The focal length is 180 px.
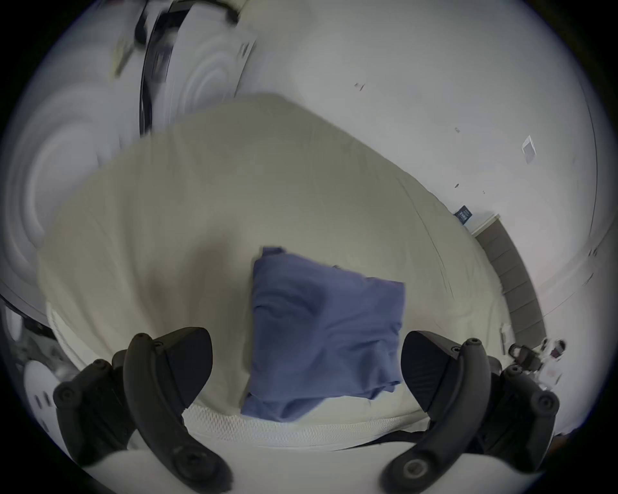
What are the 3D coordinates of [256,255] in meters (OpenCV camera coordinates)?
(-0.068, 0.010, 0.225)

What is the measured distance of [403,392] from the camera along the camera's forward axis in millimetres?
202

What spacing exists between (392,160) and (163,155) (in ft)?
3.830

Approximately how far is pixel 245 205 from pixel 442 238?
0.725m

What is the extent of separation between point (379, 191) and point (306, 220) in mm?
339

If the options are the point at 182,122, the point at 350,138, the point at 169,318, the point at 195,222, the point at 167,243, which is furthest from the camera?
the point at 350,138

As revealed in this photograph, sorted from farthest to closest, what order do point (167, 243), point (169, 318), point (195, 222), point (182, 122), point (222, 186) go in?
point (182, 122) → point (222, 186) → point (195, 222) → point (167, 243) → point (169, 318)

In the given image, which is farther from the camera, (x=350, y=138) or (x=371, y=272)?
(x=350, y=138)

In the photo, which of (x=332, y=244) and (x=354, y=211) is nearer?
(x=332, y=244)

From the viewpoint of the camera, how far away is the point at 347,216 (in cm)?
36.3

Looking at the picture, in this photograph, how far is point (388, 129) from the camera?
2.793 feet

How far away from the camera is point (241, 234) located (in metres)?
0.230

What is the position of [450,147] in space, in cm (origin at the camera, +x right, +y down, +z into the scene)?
(90.8, -64.7, 83.0)

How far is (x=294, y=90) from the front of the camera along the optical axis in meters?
0.750

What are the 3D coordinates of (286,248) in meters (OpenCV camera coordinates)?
(-0.032, 0.001, 0.253)

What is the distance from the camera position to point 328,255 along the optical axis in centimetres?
28.2

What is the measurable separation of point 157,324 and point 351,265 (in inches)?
10.97

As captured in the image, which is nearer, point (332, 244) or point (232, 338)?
point (232, 338)

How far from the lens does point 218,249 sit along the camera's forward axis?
0.205 m

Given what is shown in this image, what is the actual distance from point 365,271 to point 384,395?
0.668 feet

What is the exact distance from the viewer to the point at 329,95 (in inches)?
29.79

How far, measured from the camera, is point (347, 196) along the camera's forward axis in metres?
0.407

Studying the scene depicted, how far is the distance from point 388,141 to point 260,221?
1040mm
